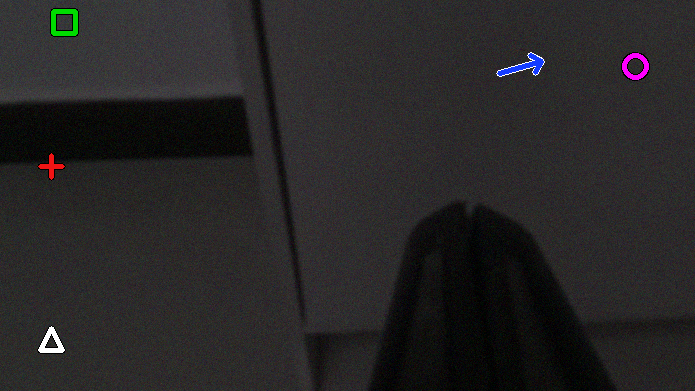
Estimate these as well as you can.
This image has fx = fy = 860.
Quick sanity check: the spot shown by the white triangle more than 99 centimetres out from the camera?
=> Nope
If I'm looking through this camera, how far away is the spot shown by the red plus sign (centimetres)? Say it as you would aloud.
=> Seventy-three centimetres
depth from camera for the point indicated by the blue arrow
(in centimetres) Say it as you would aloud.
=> Thirty-four centimetres
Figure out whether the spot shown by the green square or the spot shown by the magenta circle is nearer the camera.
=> The spot shown by the magenta circle
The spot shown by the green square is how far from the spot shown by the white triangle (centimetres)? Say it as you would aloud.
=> Twenty-three centimetres
